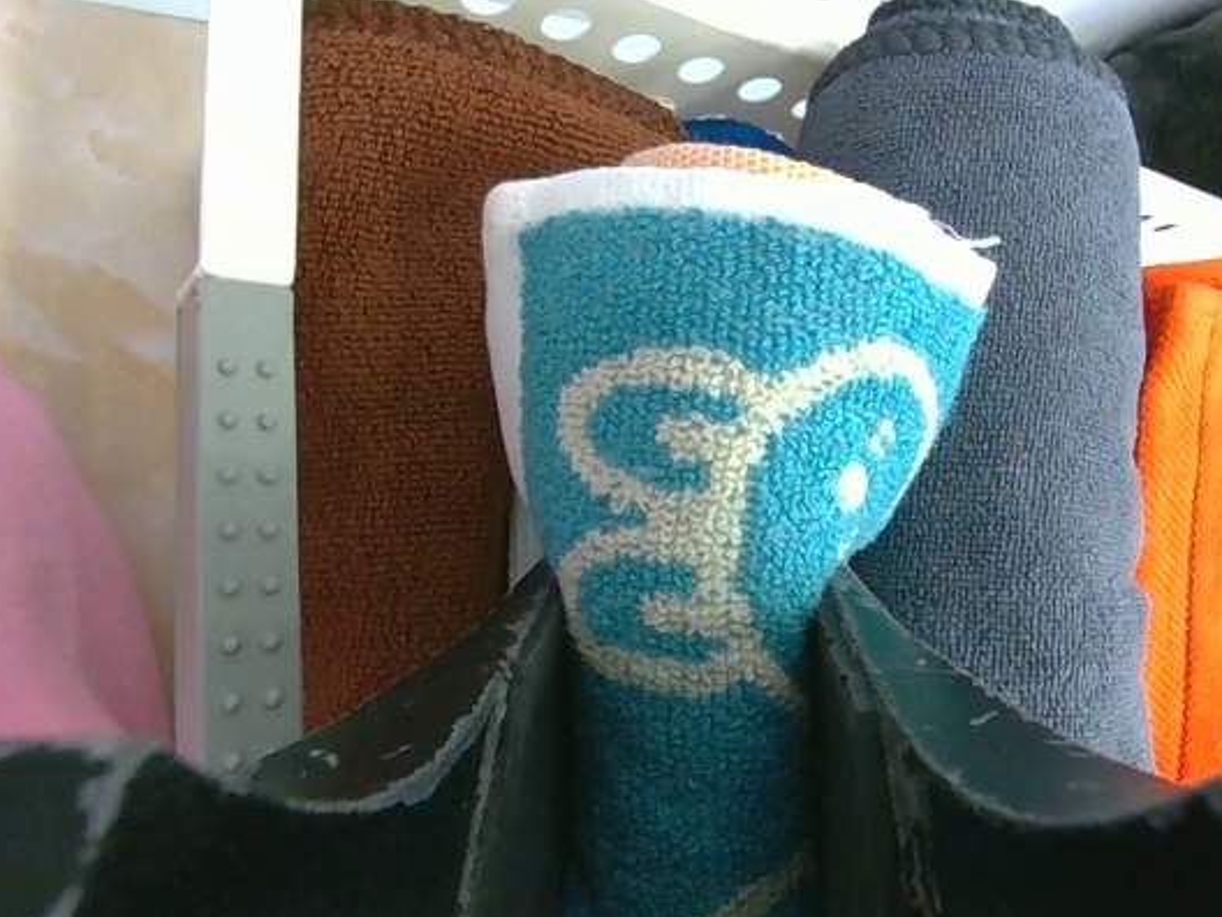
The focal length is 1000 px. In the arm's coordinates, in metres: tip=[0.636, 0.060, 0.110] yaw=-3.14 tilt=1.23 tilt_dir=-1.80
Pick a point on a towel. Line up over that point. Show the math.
Towel: pixel (737, 306)
Spot straight below the gripper: (690, 574)
Gap right in the image ~ -0.023 m, after correcting for the viewing angle (in raw pixels, the point is right of the landing spot)
Gap up in the image ~ 0.021 m
Image right, in the arm's axes = (cos(yaw), sin(yaw)) = (cos(-3.14), sin(-3.14)) = (-1.000, -0.002)
Image up, in the arm's axes = (-sin(yaw), cos(yaw)) = (0.002, -1.000)
Move = gap right * image right + gap up * image up = -0.023 * (-1.000, -0.002) + 0.021 * (0.002, -1.000) = (0.023, -0.021) m
Target = tip + move = (0.636, 0.060) + (0.023, -0.021) = (0.659, 0.039) m
Distance to move = sqrt(0.023**2 + (-0.021)**2) = 0.031 m
Lined up before moving (within 0.02 m)? 0.031 >= 0.02, so no
